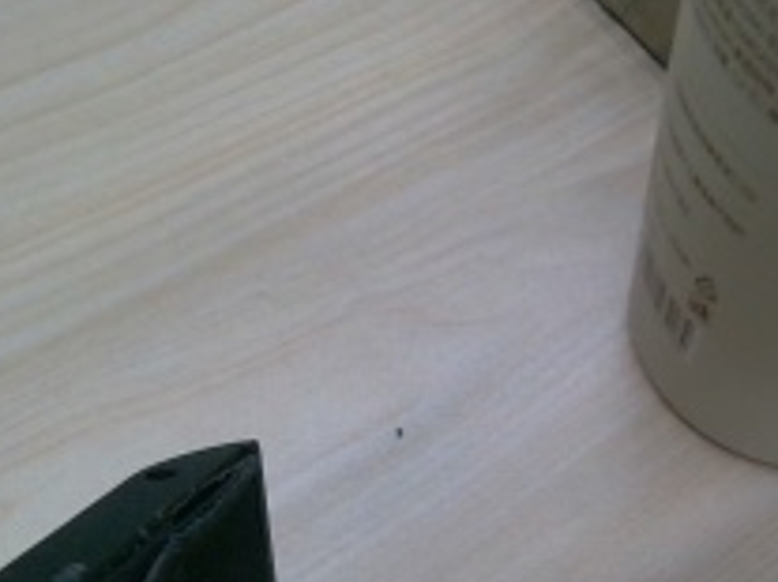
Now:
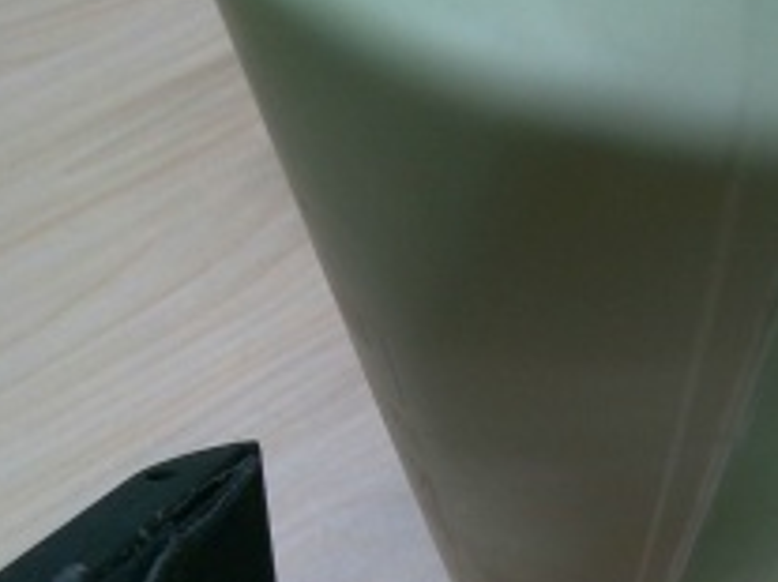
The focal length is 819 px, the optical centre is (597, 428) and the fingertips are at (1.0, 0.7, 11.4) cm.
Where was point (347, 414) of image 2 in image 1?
[502, 142]
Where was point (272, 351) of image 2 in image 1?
[416, 69]
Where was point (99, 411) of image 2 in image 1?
[225, 116]
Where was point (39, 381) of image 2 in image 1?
[157, 79]
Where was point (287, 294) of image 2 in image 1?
[432, 12]
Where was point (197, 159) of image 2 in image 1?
out of view
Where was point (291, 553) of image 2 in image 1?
[437, 278]
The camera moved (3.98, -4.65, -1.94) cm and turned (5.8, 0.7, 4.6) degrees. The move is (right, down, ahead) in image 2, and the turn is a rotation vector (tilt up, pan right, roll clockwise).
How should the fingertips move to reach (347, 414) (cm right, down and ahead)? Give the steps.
Match in image 1: (502, 142)
Lens distortion: small
Corrected for the turn = (502, 142) rotated by (-5.8, -0.7, -4.6) degrees = (476, 240)
Shift in y = 240 - 414 = -174 px
Pixels from centre = 240 - 428 = -188 px
Depth = (focal length * move down - pixels from centre * move ahead) / shift = (819 * (-4.65) - (-188) * (-1.94)) / (-174) = (-3808.35 - 364.72) / (-174) = -4173.07 / (-174) = 24.0 cm
Right of the camera = (x - centre x) * depth / focal length = (347 - 597) * 24.0 / 819 = -7.3 cm
Down from the camera = (y - centre y) * depth / focal length = (414 - 428) * 24.0 / 819 = -0.4 cm
Offset = (right, down, depth) - fingertips = (-7.3, -0.4, 24.0) - (1.0, 0.7, 11.4) = (-8.3, -1.1, 12.6) cm
Between the fingers? no
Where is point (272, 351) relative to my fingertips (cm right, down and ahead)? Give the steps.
Match in image 1: (416, 69)
Lens distortion: small
Corrected for the turn = (416, 69) rotated by (-5.8, -0.7, -4.6) degrees = (388, 178)
Shift in y = 178 - 351 = -173 px
Pixels from centre = 178 - 428 = -250 px
Depth = (focal length * move down - pixels from centre * move ahead) / shift = (819 * (-4.65) - (-250) * (-1.94)) / (-173) = (-3808.35 - 485) / (-173) = -4293.35 / (-173) = 24.8 cm
Right of the camera = (x - centre x) * depth / focal length = (272 - 597) * 24.8 / 819 = -9.8 cm
Down from the camera = (y - centre y) * depth / focal length = (351 - 428) * 24.8 / 819 = -2.3 cm
Offset = (right, down, depth) - fingertips = (-9.8, -2.3, 24.8) - (1.0, 0.7, 11.4) = (-10.8, -3.0, 13.4) cm
Between the fingers? no
